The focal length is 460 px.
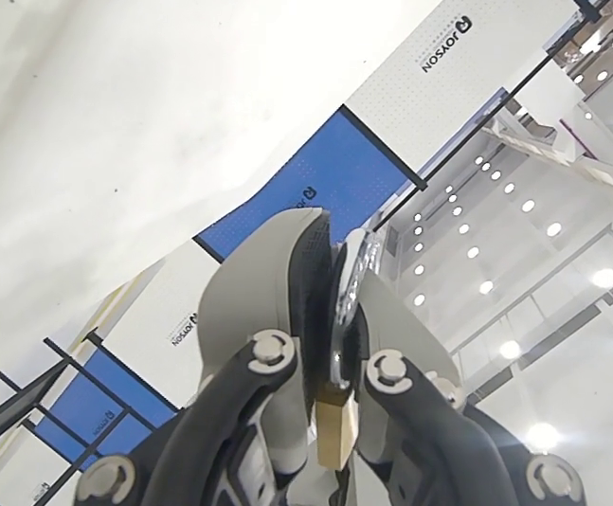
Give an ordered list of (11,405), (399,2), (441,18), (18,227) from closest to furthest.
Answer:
(18,227) < (399,2) < (11,405) < (441,18)

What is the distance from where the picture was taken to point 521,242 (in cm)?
1119.7

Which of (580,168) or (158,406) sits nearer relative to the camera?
(158,406)

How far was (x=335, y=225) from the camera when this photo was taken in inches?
136.13

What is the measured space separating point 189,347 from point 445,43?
3367mm

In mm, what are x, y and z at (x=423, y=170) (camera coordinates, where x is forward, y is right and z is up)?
(3138, 825, 582)

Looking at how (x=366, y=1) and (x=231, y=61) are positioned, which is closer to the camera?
(x=231, y=61)

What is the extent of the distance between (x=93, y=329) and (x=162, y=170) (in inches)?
194.79

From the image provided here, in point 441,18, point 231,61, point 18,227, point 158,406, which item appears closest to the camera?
point 18,227

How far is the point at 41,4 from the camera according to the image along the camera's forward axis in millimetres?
91

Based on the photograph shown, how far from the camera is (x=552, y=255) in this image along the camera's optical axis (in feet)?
33.723

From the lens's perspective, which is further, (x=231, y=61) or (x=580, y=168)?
(x=580, y=168)

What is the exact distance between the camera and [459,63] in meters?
2.836

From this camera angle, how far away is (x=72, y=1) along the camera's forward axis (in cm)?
9.2

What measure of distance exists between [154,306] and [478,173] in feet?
36.954

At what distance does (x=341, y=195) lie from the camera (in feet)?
11.054

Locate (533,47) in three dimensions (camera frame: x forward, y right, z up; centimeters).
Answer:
(268.3, 140.3, 127.1)

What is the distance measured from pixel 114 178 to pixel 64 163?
40mm

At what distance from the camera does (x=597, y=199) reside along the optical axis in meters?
10.248

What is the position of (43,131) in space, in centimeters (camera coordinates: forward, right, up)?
(11.7, -6.6, 3.1)

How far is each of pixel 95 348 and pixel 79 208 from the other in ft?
16.670

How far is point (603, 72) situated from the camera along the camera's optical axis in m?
12.015

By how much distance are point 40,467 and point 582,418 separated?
8.822m
